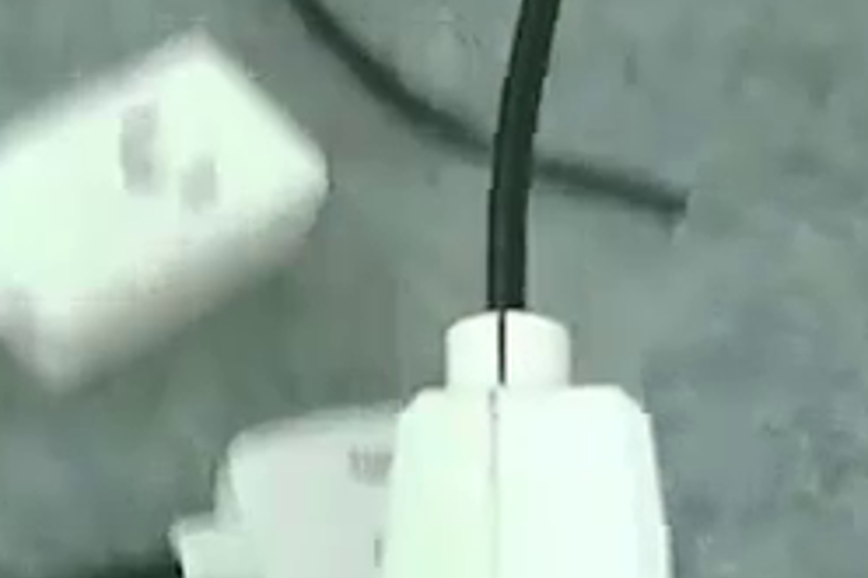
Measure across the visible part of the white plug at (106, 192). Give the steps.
Real span ≈ 3.5 cm
Edge pixels: (56, 104), (180, 323)
Span in pixels = sqrt((180 - 56)^2 + (323 - 104)^2) = 252 px
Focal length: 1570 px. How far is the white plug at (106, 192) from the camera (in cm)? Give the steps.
Depth = focal length * real span / span in pixels = 1570 * 3.5 / 252 = 21.8 cm
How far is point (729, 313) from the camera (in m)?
0.28
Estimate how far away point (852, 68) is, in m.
0.32
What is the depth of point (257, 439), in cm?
21.6
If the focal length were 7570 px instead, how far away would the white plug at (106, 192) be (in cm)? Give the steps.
Depth = focal length * real span / span in pixels = 7570 * 3.5 / 252 = 105.1 cm
